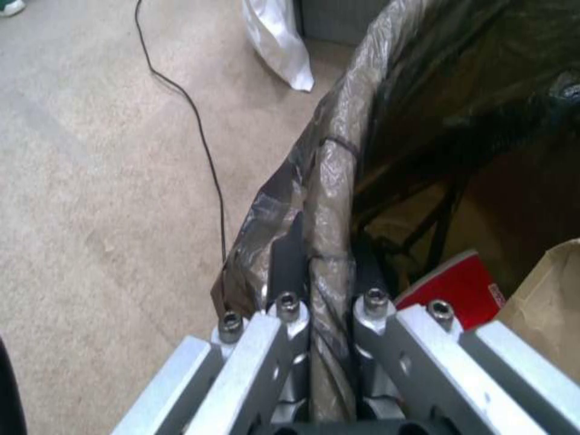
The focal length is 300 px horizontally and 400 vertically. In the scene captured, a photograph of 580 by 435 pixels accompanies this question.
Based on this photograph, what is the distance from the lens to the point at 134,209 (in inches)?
25.87

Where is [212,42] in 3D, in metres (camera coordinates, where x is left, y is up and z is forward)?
(0.247, 0.430, 0.958)

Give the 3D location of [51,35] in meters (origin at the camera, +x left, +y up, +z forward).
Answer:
(0.871, 0.505, 1.075)

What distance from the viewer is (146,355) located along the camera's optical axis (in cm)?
50.5

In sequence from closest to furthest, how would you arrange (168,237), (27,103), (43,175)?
(168,237), (43,175), (27,103)

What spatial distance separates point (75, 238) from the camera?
632mm

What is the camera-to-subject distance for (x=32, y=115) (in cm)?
85.1

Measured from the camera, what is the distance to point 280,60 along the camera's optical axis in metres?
0.782

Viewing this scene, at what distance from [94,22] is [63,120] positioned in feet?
1.447

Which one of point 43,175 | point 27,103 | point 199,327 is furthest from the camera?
point 27,103

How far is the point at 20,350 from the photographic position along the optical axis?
0.526 m

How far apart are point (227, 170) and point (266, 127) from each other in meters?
0.135

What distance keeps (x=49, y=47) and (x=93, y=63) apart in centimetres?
23.2

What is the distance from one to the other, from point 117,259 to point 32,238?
21.7 cm

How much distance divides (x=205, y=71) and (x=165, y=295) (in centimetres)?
55.1

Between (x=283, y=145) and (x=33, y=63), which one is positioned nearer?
(x=283, y=145)

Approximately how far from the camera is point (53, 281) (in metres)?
0.586

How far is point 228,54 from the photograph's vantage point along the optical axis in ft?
3.017

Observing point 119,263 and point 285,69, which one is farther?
point 285,69

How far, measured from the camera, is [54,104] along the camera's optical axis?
0.866 m

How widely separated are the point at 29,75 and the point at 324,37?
95.9cm

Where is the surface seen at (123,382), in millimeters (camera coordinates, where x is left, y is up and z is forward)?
(276, -205, 488)
